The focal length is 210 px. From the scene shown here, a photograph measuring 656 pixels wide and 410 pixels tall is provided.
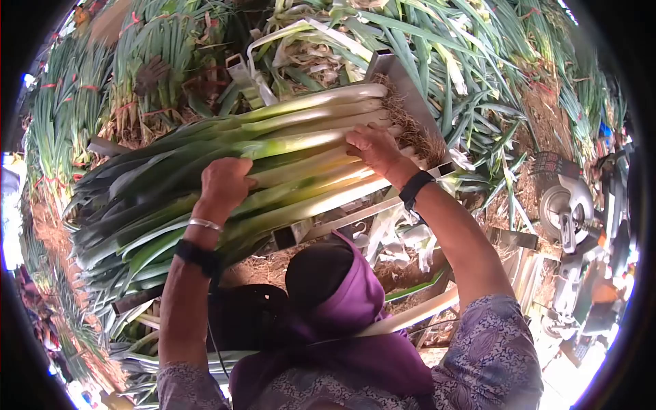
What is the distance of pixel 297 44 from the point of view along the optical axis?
0.622 meters

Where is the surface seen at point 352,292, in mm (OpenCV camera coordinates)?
(36, 117, 247)

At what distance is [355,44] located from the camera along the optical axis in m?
0.547

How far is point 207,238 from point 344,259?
0.181 meters

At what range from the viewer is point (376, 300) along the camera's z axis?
0.908ft

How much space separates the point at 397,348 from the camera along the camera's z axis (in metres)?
0.205

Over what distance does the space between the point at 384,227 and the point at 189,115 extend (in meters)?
0.792

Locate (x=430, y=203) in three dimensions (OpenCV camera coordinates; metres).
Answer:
(0.156, 0.005, 0.279)

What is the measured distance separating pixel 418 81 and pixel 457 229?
562 mm

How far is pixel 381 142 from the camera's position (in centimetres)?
34.8

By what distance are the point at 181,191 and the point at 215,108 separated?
499mm

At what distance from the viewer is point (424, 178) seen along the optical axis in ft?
0.980

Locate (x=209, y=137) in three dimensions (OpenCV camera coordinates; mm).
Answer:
(-236, -129, 376)

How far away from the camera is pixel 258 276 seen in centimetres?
67.6

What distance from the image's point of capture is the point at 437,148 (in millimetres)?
352

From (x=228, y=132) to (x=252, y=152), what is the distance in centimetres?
7.9

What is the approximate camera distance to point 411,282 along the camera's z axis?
2.251 feet

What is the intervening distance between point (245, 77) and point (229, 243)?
0.279m
